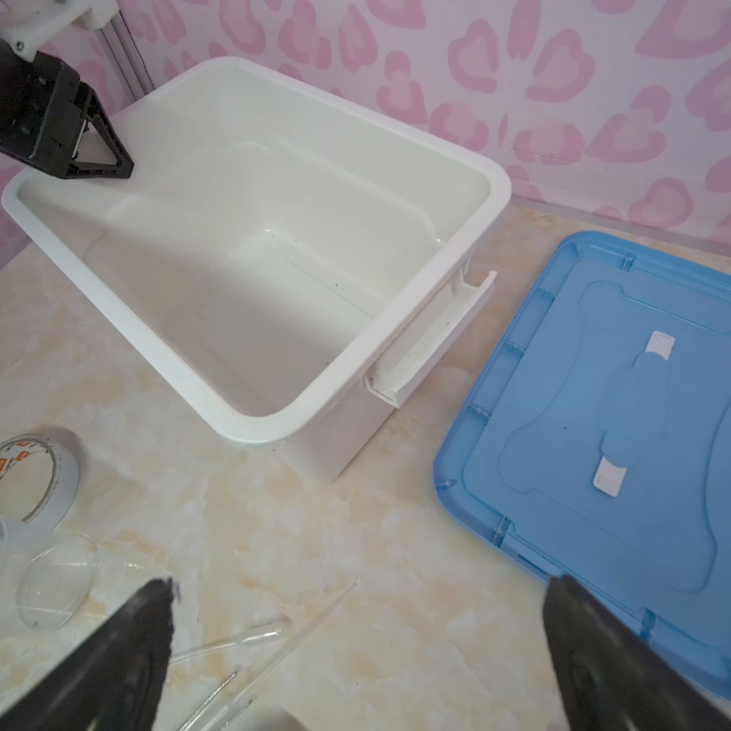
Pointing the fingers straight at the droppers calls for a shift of 3.6 in left and 8.6 in down.
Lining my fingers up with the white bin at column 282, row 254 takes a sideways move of 3.1 in left.
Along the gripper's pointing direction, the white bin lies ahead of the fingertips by 16.0 in.
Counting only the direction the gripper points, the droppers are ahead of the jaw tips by 4.8 in.
